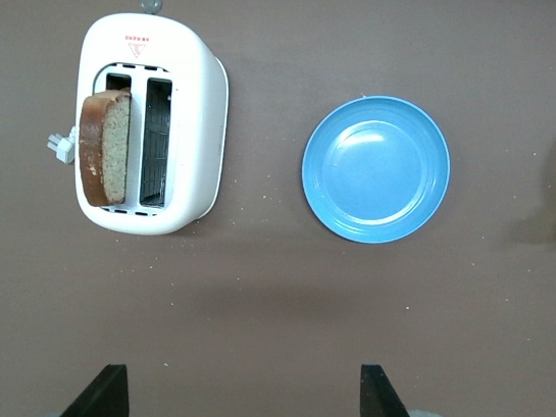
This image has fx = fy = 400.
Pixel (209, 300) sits 59.0 cm from the camera.
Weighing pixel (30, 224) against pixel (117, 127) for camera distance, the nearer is pixel (117, 127).
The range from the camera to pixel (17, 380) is 60.9 cm.
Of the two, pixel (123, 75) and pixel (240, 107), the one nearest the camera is pixel (123, 75).
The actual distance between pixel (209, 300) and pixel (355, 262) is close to 22.5 cm.
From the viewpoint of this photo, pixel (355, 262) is 58.1 cm away.
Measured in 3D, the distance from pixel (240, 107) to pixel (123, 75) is 18.5 cm.
